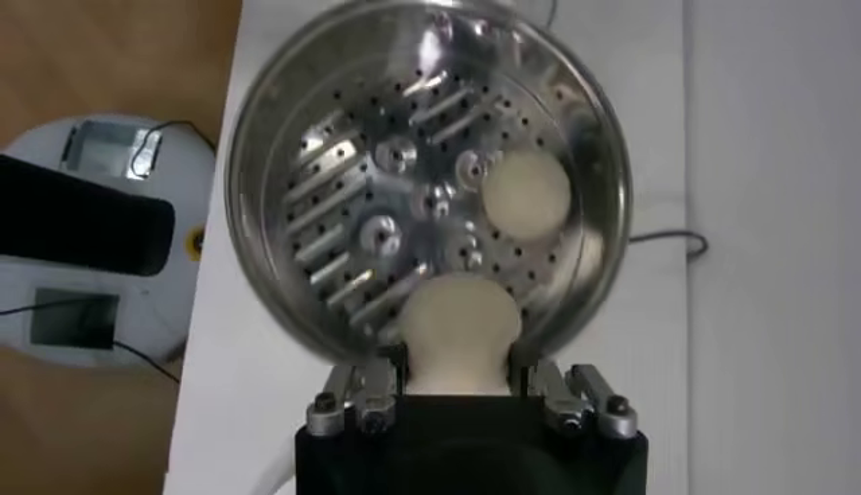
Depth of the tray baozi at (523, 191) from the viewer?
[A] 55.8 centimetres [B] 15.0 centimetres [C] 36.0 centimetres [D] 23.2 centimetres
C
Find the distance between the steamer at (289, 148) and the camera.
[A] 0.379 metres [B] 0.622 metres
A
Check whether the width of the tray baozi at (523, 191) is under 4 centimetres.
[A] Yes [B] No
B
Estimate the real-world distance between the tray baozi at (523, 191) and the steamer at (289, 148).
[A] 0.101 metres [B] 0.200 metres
B
